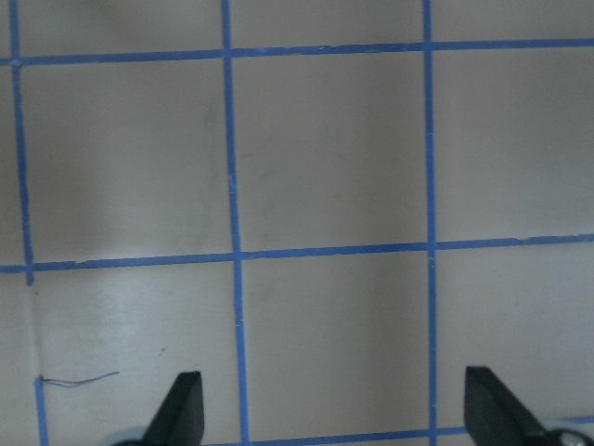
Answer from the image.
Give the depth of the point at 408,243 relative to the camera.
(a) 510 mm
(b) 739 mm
(a)

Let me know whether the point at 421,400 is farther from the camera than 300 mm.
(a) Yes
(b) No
(a)

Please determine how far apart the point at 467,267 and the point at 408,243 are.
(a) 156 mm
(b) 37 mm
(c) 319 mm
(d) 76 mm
(d)

